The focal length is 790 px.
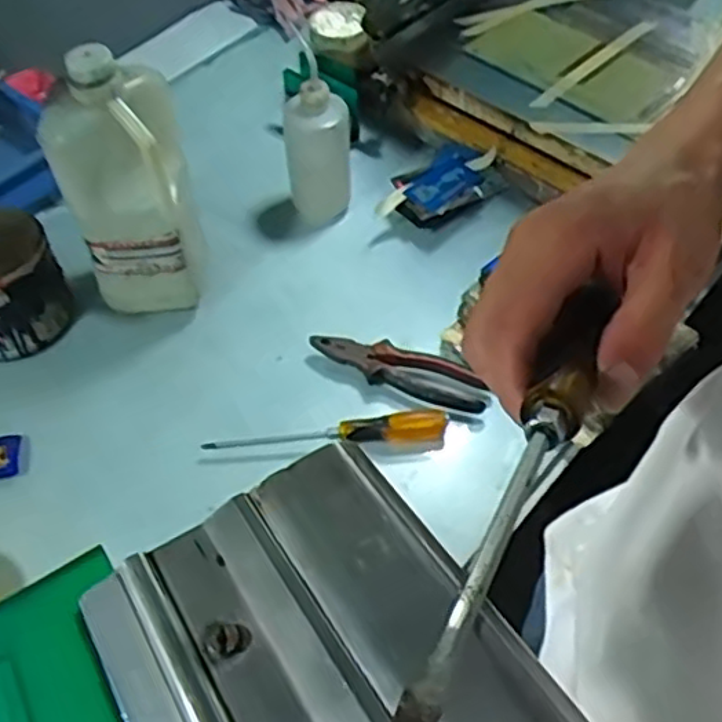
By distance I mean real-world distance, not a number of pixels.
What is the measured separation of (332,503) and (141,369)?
0.681 metres

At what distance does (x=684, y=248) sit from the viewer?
0.304 m

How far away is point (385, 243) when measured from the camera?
97.6 centimetres

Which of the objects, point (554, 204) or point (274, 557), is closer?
point (274, 557)

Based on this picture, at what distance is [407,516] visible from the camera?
0.218m

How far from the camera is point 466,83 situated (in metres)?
1.009

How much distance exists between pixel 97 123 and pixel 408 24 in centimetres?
61.9

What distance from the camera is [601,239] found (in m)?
0.306

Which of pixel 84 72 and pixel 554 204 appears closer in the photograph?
pixel 554 204

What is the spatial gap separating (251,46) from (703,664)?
4.007 ft

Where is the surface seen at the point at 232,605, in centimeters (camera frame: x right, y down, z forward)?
(-3.4, 6.5, 21.0)

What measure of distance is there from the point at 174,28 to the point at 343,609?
1.329 meters

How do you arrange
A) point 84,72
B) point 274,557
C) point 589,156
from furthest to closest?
point 589,156 → point 84,72 → point 274,557

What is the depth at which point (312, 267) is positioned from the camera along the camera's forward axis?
3.111ft

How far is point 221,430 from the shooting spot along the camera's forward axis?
802 millimetres

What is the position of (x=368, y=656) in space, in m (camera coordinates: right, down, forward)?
(0.002, 0.071, 0.191)

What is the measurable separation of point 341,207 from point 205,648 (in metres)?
0.828

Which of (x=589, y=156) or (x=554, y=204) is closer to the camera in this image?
(x=554, y=204)

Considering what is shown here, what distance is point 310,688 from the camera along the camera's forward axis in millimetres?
190

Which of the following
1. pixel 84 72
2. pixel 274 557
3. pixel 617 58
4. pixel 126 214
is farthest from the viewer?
pixel 617 58

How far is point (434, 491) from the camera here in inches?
30.35

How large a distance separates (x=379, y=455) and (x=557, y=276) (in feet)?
1.627

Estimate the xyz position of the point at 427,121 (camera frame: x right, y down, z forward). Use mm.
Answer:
(87, -312, 1041)
